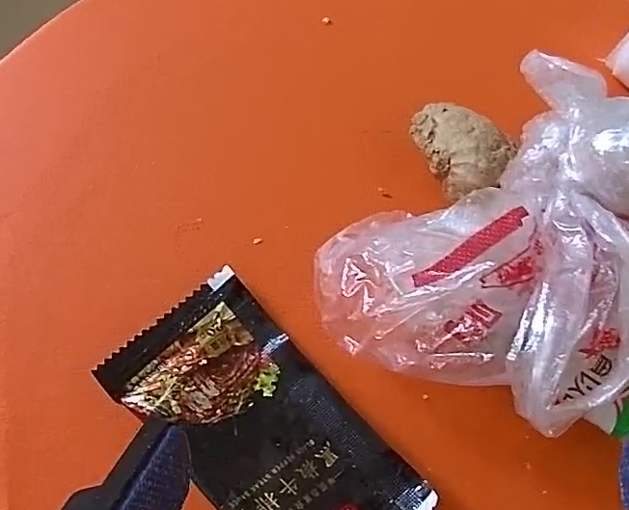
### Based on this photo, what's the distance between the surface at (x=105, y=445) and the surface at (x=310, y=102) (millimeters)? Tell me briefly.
The estimated distance from the surface at (x=310, y=102) to the surface at (x=105, y=445) is 164 mm.

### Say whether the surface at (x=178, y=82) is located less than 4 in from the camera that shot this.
No

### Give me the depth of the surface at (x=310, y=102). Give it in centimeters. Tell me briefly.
In camera coordinates, the surface at (x=310, y=102) has a depth of 26.3 cm.

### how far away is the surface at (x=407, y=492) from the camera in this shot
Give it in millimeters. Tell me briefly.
The surface at (x=407, y=492) sits 177 mm from the camera.

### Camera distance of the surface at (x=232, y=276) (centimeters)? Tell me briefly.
Looking through the camera, the surface at (x=232, y=276) is about 21.3 cm away.

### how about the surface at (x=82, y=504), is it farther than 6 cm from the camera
Yes

